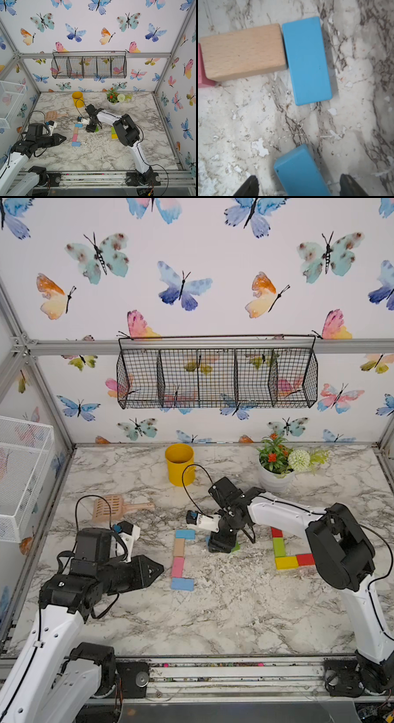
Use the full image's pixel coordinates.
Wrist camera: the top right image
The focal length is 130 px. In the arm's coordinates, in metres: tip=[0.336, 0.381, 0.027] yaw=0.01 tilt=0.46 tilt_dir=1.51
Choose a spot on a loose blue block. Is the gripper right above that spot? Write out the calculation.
Loose blue block: pixel (304, 183)
Spot straight below the gripper: (297, 180)
Offset right in the image ≈ 0.006 m
Offset up in the image ≈ -0.002 m
Image right, in the arm's axes = (cos(yaw), sin(yaw)) = (cos(0.01), sin(0.01)) = (1.000, 0.010)
Image up, in the arm's axes = (-sin(yaw), cos(yaw)) = (-0.010, 1.000)
Move = offset right * image right + offset up * image up = 0.006 * (1.000, 0.010) + (-0.002) * (-0.010, 1.000) = (0.006, -0.002) m
New position = tip + move = (0.336, 0.381) + (0.006, -0.002) = (0.342, 0.379) m
Length of the move = sqrt(0.006^2 + (-0.002)^2) = 0.006 m
Lined up (within 0.02 m)? 0.006 < 0.02, so yes
